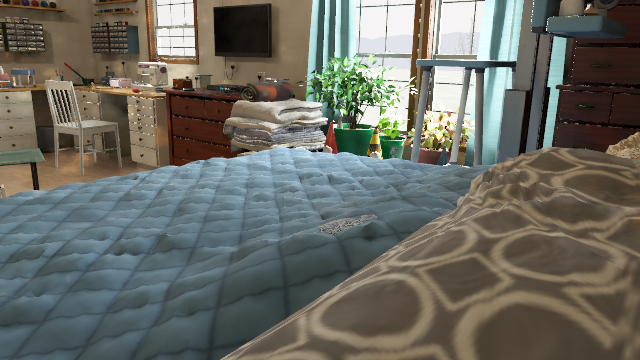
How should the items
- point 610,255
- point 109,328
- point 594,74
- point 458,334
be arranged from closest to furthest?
point 458,334 < point 610,255 < point 109,328 < point 594,74

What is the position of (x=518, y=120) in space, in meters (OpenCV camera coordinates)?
(0.761, -0.228, 1.869)

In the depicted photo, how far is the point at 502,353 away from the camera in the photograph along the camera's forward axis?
7.41 inches

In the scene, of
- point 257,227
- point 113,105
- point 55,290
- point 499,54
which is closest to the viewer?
point 55,290

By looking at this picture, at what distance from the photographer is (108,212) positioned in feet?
4.511

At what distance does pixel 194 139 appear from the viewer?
14.437ft

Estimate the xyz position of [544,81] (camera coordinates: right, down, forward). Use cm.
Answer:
(93.2, -40.9, 202.5)

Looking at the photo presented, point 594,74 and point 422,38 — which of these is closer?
point 594,74

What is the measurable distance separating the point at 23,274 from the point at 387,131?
8.768 ft

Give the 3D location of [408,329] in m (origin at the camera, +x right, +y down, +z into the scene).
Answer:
(0.037, 0.063, 0.206)

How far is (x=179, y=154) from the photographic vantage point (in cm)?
455.1

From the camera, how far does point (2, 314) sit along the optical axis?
2.532 feet

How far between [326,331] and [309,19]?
408.1 centimetres

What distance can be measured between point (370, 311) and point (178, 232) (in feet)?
3.289

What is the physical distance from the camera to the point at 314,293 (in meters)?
0.666

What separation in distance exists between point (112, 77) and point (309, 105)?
125.52 inches

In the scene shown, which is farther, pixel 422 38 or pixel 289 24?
pixel 289 24

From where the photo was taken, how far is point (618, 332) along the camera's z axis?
0.185m

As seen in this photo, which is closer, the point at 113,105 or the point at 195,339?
the point at 195,339

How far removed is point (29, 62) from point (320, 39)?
12.534 feet

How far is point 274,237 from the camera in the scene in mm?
990

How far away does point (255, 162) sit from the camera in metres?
2.022

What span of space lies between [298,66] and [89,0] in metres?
3.513
